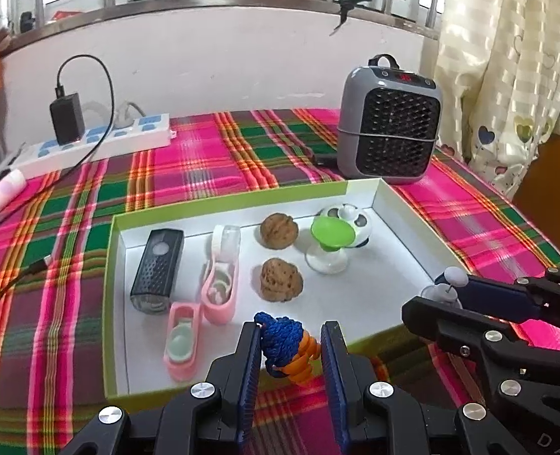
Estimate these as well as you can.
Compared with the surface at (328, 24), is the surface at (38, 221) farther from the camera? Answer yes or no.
No

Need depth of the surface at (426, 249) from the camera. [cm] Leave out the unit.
23.5

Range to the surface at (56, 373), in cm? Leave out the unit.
14.5

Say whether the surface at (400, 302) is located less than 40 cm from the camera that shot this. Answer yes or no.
Yes

